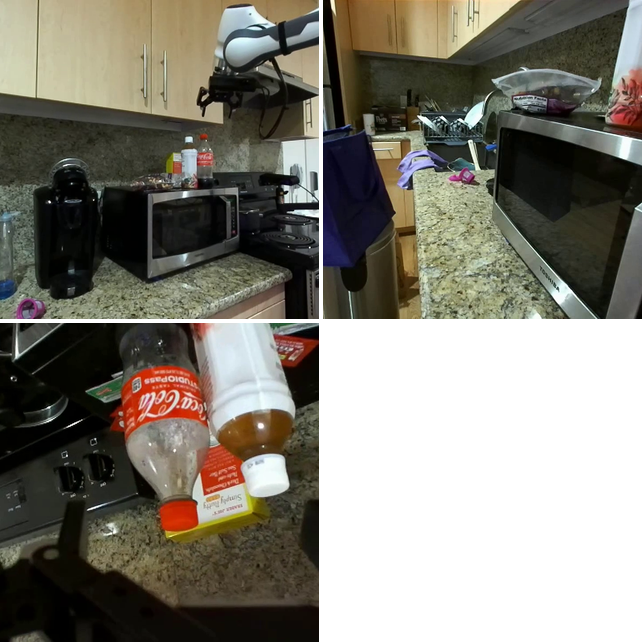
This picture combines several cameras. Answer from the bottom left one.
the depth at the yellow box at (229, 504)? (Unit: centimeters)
It's roughly 53.1 cm from the lens.

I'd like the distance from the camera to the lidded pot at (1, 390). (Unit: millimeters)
Roughly 659 mm.

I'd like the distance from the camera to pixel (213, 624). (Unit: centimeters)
That's 9.2 cm.

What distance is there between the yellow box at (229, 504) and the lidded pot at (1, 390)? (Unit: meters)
About 0.427 m.

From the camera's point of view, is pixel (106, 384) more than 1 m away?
no

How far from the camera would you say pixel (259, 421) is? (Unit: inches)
Roughly 11.8 in.

